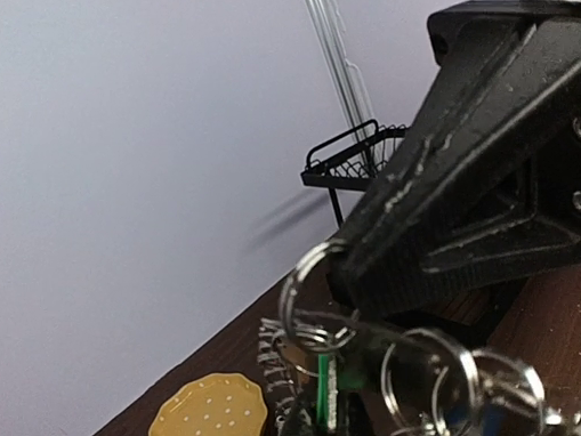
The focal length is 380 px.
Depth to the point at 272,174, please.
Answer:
77.5 centimetres.
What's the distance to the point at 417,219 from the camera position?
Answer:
6.9 centimetres.
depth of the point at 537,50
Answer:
6.5 centimetres.
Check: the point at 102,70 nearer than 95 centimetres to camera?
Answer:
Yes.
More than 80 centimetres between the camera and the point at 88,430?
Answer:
No.
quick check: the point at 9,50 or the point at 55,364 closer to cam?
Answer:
The point at 9,50.
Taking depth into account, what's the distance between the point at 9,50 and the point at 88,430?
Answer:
63.6 centimetres.
